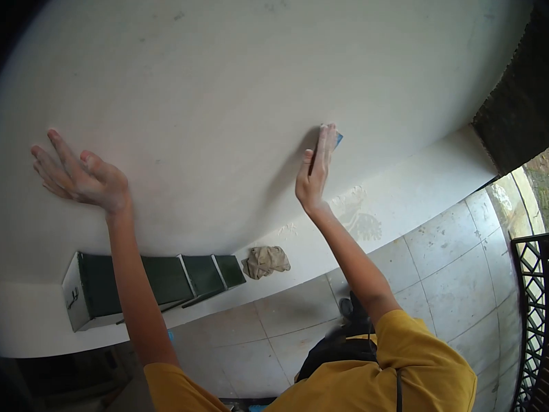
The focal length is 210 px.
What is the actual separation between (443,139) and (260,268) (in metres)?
1.043

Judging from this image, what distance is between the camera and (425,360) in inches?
5.79

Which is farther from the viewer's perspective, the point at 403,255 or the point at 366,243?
the point at 403,255

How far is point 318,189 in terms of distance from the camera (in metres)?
0.399

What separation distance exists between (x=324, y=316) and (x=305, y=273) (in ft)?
2.146

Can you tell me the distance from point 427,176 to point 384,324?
0.741 m

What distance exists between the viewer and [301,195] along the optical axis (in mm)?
415

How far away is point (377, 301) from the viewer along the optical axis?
0.324 m

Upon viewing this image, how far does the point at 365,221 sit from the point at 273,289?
499 millimetres

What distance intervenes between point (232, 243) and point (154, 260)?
326mm

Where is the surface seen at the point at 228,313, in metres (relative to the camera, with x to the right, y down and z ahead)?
(-0.400, 0.884, 1.563)

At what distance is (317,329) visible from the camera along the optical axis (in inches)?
49.92

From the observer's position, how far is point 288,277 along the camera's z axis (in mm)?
881

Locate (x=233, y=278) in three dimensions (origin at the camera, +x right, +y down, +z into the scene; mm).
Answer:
(-201, 344, 956)

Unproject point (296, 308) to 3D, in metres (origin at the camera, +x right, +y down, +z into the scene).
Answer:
(0.142, 0.713, 1.353)

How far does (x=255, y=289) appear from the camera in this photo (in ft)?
2.977

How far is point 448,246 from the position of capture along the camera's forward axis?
42.45 inches

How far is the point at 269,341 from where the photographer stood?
1.382 m

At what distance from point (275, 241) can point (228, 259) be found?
10.49 inches
